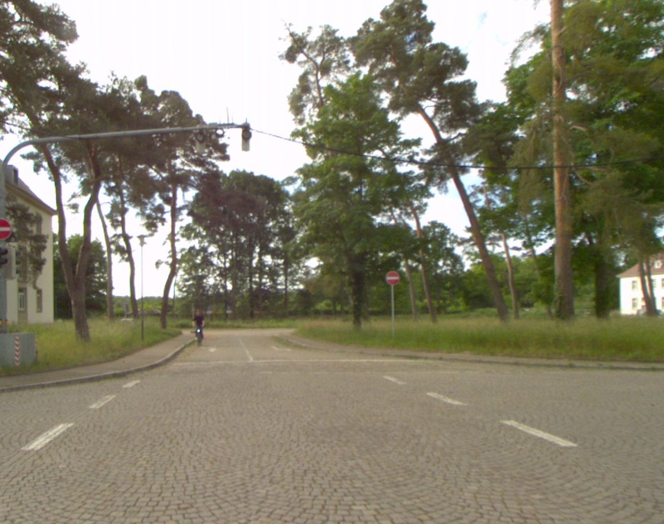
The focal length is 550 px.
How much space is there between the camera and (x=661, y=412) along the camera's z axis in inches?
395

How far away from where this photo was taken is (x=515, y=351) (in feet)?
67.5

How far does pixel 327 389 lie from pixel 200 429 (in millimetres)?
4829

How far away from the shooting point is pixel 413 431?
312 inches

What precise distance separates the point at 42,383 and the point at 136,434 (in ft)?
23.2

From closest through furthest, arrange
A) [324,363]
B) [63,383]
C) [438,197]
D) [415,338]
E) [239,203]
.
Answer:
[63,383]
[324,363]
[415,338]
[438,197]
[239,203]

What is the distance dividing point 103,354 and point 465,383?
40.1 feet

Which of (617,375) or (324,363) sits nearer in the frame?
(617,375)

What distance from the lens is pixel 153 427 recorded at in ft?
25.0

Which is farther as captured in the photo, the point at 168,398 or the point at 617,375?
the point at 617,375

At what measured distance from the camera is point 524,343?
813 inches

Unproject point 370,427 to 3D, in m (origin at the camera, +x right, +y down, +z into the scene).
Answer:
(0.48, 2.41, 8.04)

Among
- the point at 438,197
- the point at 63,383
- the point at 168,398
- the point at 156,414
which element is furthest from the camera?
the point at 438,197

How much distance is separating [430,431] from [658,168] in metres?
28.2

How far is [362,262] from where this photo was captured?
29317 millimetres

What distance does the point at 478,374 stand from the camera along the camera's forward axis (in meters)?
16.1

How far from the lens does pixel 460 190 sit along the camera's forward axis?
1197 inches

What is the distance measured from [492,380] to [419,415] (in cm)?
605

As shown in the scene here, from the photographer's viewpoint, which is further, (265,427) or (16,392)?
(16,392)

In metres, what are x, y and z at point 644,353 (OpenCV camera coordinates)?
(9.30, 2.92, 18.85)

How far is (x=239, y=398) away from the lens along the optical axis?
1055 cm

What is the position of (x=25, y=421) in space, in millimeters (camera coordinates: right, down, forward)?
(-4891, 2513, 7852)

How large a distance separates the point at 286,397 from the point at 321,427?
292 centimetres
